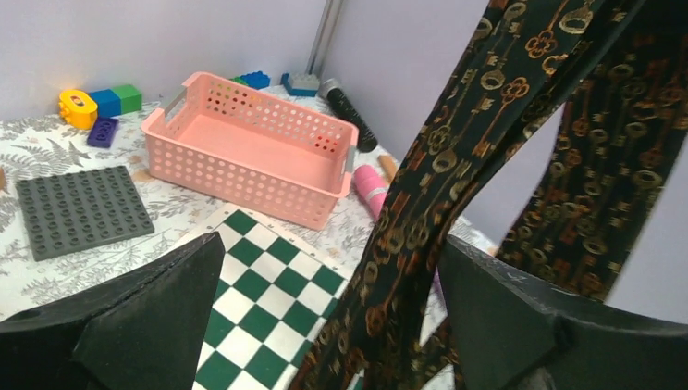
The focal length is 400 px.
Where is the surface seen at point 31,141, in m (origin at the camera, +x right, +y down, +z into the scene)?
(-0.444, -0.076, 0.544)

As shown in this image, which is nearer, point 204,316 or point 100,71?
point 204,316

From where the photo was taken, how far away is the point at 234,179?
1.812 feet

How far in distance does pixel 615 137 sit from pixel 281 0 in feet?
2.310

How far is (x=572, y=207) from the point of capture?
226 millimetres

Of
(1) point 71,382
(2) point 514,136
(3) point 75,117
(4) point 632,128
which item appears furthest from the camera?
(3) point 75,117

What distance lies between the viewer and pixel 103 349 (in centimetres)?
7.2

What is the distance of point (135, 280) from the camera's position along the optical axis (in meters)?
0.095

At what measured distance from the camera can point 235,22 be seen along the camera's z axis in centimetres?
72.8

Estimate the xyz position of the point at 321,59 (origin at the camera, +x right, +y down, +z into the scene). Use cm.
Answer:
(-5.4, -31.6, 92.7)

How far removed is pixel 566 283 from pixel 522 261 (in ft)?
0.085

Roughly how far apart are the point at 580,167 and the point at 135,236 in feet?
1.571

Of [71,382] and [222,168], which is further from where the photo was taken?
[222,168]

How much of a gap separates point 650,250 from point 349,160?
47.0 cm

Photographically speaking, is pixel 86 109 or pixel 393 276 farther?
pixel 86 109

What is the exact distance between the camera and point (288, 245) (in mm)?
564

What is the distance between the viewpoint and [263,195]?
1.856 feet

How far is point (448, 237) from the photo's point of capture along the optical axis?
139 mm

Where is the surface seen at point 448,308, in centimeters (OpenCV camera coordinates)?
(3.4, 3.7, 13.2)

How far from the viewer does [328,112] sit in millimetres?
881

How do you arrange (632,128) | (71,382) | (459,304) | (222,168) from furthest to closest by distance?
(222,168)
(632,128)
(459,304)
(71,382)

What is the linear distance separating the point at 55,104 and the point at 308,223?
1.437 ft

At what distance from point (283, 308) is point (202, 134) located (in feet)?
1.160
